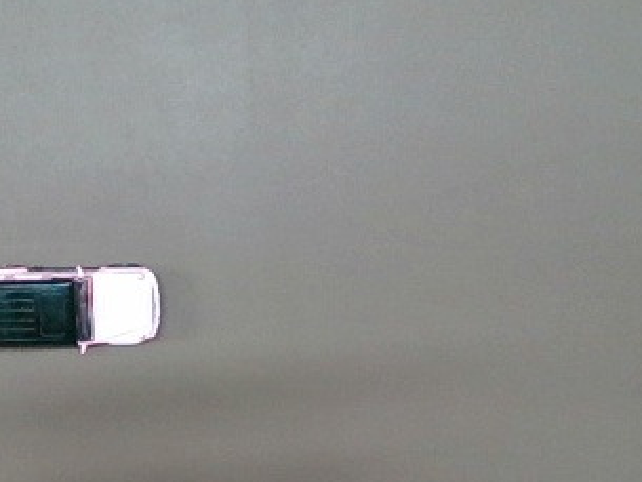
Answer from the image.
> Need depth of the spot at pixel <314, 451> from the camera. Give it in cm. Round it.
57
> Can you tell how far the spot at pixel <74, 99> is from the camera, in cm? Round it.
53
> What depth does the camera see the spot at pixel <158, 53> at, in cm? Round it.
54
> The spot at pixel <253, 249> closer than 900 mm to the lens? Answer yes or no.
yes
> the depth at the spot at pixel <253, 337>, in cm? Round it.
56
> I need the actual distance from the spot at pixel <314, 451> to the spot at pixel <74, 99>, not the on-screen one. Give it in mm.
292
